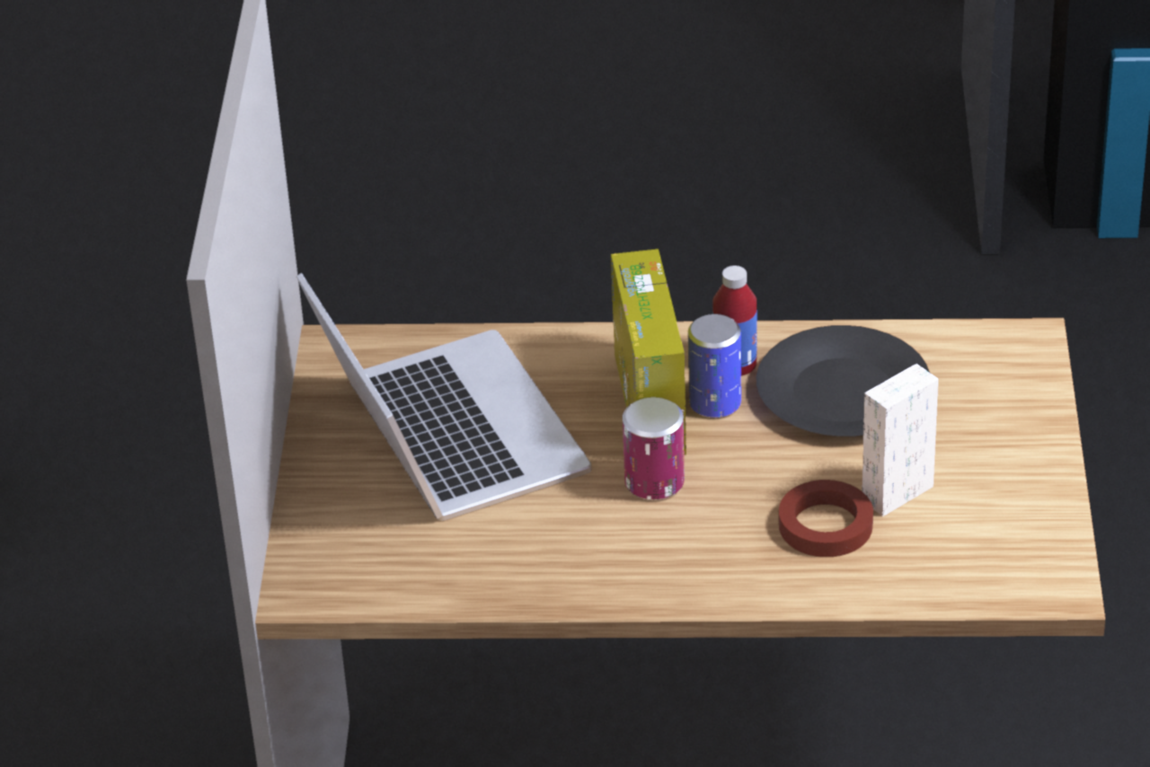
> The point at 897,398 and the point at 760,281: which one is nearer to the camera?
the point at 897,398
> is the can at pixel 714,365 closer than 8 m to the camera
yes
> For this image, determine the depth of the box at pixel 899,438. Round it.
3.8 m
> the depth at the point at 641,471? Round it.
3.9 m
